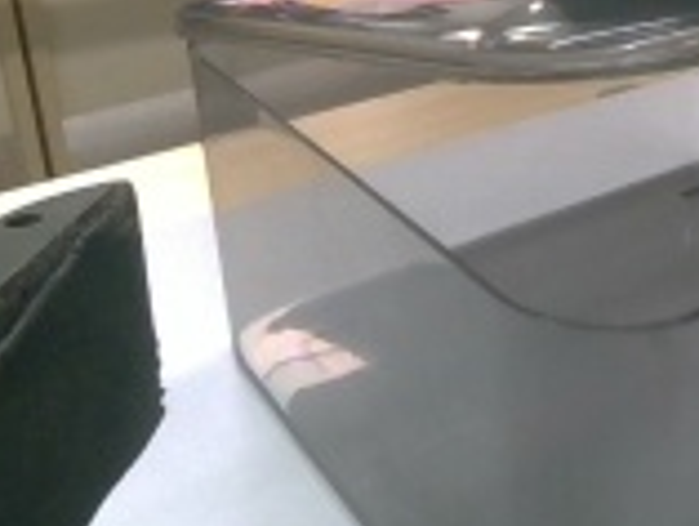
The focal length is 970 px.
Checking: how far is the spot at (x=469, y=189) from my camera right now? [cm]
33.9
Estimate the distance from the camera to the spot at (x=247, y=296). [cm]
26.6
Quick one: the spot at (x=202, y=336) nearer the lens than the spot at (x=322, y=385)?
Nope
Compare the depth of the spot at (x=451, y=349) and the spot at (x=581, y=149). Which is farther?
spot at (x=581, y=149)
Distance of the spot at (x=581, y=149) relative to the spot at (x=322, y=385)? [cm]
16.8
